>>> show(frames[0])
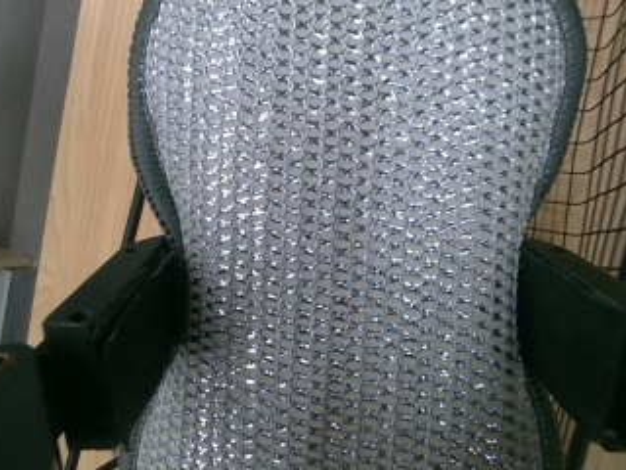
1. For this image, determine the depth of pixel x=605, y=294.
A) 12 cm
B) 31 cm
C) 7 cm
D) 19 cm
C
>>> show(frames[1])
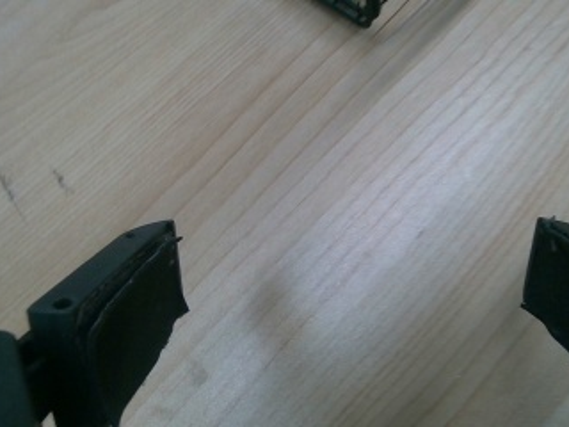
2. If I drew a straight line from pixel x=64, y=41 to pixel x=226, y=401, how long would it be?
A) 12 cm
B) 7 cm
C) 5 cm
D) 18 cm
D
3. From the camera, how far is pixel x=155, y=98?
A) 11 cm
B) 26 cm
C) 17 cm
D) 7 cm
C
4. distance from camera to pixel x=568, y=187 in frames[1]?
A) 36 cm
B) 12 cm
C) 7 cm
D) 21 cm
B
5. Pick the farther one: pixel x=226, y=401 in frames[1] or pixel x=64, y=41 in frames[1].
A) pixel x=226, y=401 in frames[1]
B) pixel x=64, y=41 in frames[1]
B
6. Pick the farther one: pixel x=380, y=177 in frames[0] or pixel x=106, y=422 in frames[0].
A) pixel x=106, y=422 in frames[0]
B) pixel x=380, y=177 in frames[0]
B
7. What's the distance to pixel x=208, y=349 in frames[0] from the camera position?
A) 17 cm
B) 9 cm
B
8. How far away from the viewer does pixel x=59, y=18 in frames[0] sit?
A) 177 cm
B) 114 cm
B
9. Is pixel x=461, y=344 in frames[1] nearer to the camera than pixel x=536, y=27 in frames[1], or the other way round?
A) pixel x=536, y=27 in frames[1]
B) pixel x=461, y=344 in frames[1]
B
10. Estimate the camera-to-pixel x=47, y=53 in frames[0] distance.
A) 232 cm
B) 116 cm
B
